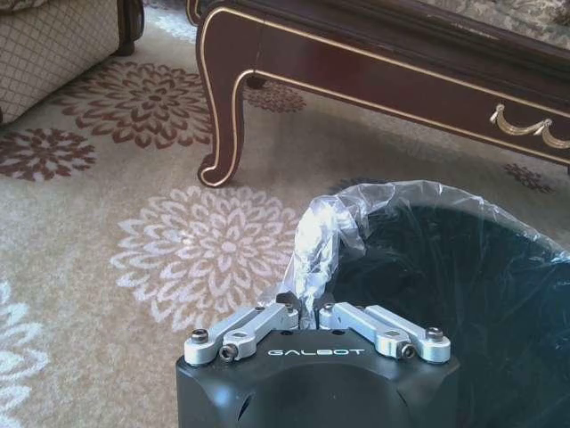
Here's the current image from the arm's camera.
camera-to-point <30, 129> minus camera-to-point <173, 335>, in cm? Just the number.
Answer: 29.0
camera-to-point <63, 108> minus camera-to-point <517, 119>, in cm? Just the number.
Answer: 26.0
camera-to-point <109, 118> minus camera-to-point <141, 268>, in cm? Just the number.
Answer: 33.5
Along the viewing direction, how far away is point <250, 293>, in cm? Just the number.
Answer: 68.5
If I drew a straight line from point <517, 119> to point <109, 118>, how long would it be, in cm? Just the number.
Answer: 102.6
